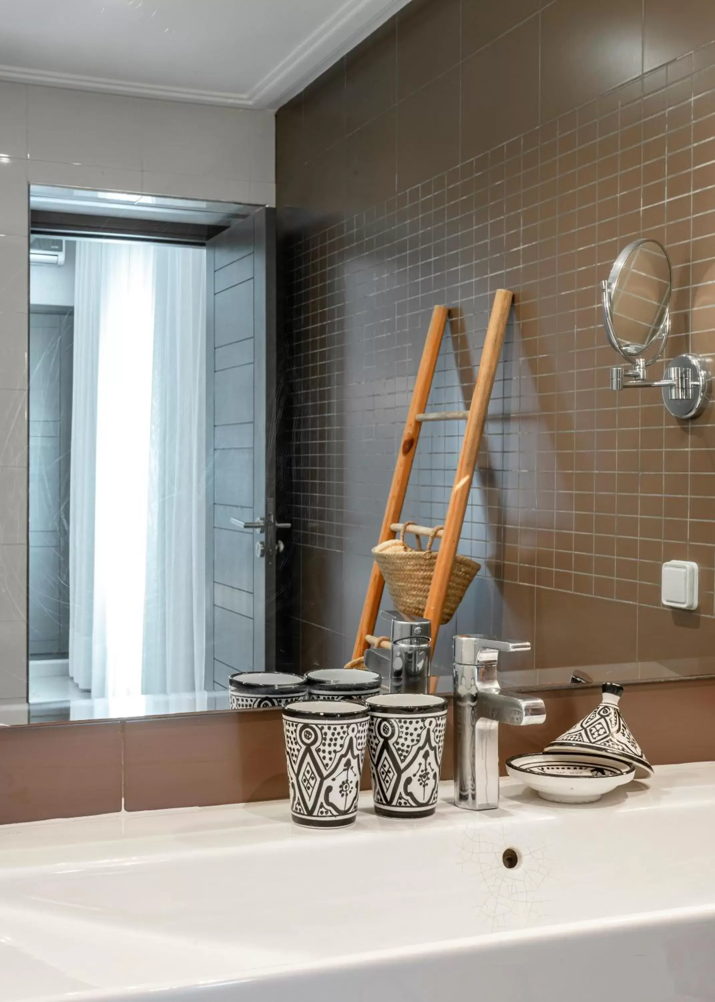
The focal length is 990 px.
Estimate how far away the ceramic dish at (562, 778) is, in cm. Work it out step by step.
Edges: (506, 771), (634, 778)
True size ≈ 15.6 cm
Size in pixels = √((634 - 506)² + (778 - 771)²) = 128 px
Depth = focal length · true size / size in pixels = 990 · 15.6 / 128 = 120.7 cm
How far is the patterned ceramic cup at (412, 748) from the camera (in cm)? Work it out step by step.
Edges: (406, 693), (406, 817)
True size ≈ 14.0 cm
Size in pixels = 817 - 693 = 124 px
Depth = focal length · true size / size in pixels = 990 · 14.0 / 124 = 111.8 cm
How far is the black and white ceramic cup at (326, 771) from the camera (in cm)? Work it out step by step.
Edges: (326, 701), (326, 827)
True size ≈ 13.6 cm
Size in pixels = 827 - 701 = 126 px
Depth = focal length · true size / size in pixels = 990 · 13.6 / 126 = 106.9 cm
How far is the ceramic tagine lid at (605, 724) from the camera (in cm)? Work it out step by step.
Edges: (543, 750), (641, 750)
True size ≈ 12.7 cm
Size in pixels = 641 - 543 = 98 px
Depth = focal length · true size / size in pixels = 990 · 12.7 / 98 = 128.3 cm
